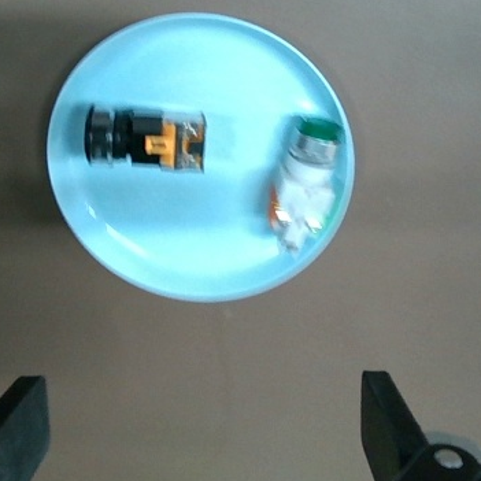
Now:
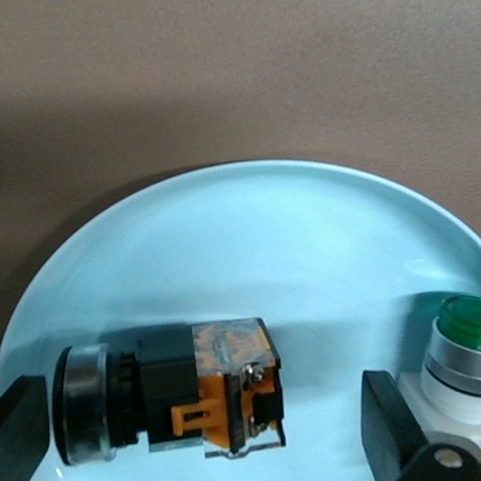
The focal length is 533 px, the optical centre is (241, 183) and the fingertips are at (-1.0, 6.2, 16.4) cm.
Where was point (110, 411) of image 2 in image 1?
[114, 139]
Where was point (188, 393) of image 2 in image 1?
[156, 131]
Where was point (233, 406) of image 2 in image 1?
[178, 144]
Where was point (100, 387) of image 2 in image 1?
[110, 125]
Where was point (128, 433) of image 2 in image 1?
[122, 153]
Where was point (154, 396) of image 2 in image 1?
[138, 131]
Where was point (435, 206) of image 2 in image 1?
[305, 59]
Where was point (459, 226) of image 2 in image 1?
[318, 75]
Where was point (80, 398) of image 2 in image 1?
[99, 127]
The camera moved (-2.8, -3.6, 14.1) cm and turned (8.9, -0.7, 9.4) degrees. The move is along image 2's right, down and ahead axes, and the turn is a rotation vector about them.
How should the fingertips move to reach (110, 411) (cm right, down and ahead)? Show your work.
Same point in image 1: (114, 139)
Lens distortion: small
Corrected for the turn = (114, 139) rotated by (-8.9, 0.7, -9.4) degrees = (122, 242)
Shift in y = 242 − 411 = -169 px
Pixels from centre = 242 − 183 = 59 px
Depth = (focal length × move down − pixels from centre × move ahead) / shift = (533 × (-3.6) − 59 × 14.1) / (-169) = (-1918.8 − 831.9) / (-169) = -2750.7 / (-169) = 16.3 cm
Right of the camera = (x − centre x) × depth / focal length = (110 − 241) × 16.3 / 533 = -4.0 cm
Down from the camera = (y − centre y) × depth / focal length = (411 − 183) × 16.3 / 533 = 7.0 cm
From the fingertips = (right, down, depth) − fingertips = (-4.0, 7.0, 16.3) − (-1.0, 6.2, 16.4) = (-3.0, 0.8, -0.1) cm
Between the fingers? maybe
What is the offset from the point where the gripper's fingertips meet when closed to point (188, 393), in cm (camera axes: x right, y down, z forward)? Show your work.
Same point in image 1: (156, 131)
Lens distortion: small
Corrected for the turn = (156, 131) rotated by (-8.9, 0.7, -9.4) degrees = (162, 228)
Shift in y = 228 − 393 = -165 px
Pixels from centre = 228 − 183 = 45 px
Depth = (focal length × move down − pixels from centre × move ahead) / shift = (533 × (-3.6) − 45 × 14.1) / (-165) = (-1918.8 − 634.5) / (-165) = -2553.3 / (-165) = 15.5 cm
Right of the camera = (x − centre x) × depth / focal length = (188 − 241) × 15.5 / 533 = -1.5 cm
Down from the camera = (y − centre y) × depth / focal length = (393 − 183) × 15.5 / 533 = 6.1 cm
From the fingertips = (right, down, depth) − fingertips = (-1.5, 6.1, 15.5) − (-1.0, 6.2, 16.4) = (-0.5, -0.1, -0.9) cm
Between the fingers? yes
